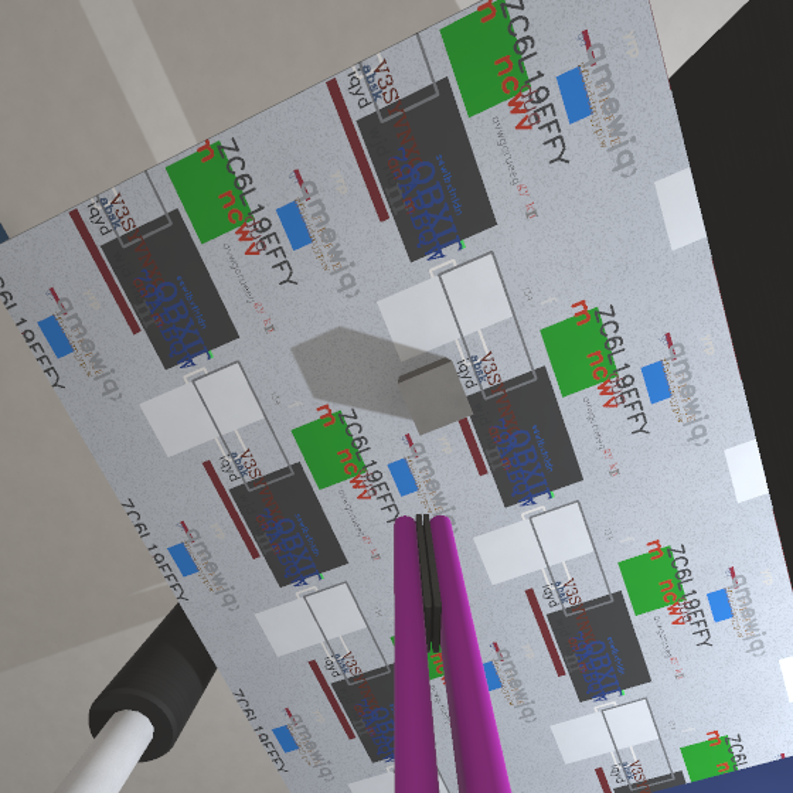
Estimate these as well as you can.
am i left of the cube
yes

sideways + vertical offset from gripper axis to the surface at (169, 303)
left by 19.5 cm; up by 7.4 cm

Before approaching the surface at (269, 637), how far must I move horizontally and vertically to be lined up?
left by 13.4 cm; down by 23.8 cm

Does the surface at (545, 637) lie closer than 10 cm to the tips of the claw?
no

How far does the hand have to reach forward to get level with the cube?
11.8 cm

